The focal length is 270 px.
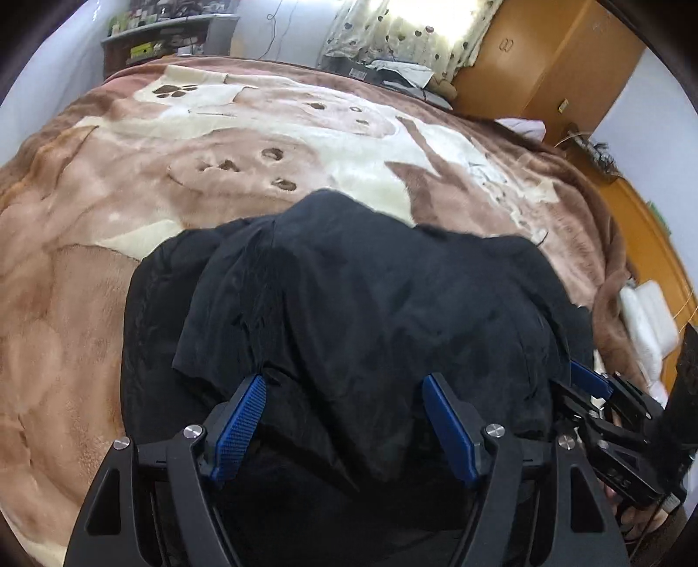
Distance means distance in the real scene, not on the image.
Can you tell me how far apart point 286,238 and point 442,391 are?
0.11m

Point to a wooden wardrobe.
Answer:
(545, 65)

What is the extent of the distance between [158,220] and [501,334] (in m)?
0.31

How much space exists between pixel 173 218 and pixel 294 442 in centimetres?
24.6

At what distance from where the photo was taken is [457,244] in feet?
0.73

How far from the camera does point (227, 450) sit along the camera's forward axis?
0.230ft

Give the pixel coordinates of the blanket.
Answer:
(217, 144)

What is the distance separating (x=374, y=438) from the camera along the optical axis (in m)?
0.11

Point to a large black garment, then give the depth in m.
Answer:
(361, 314), 0.128 m

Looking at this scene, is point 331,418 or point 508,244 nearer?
point 331,418

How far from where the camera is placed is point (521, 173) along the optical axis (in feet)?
2.46

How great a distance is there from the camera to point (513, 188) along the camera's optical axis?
636 mm

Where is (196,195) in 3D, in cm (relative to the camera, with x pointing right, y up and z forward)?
(-16.8, 12.4, 24.9)

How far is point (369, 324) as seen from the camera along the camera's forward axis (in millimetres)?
127

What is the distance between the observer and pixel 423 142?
573mm

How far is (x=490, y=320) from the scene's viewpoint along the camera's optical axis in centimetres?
14.7

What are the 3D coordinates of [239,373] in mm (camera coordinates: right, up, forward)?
(-47, -30, 110)

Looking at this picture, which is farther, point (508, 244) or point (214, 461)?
point (508, 244)

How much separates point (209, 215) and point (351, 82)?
828mm

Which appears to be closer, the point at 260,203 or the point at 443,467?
the point at 443,467
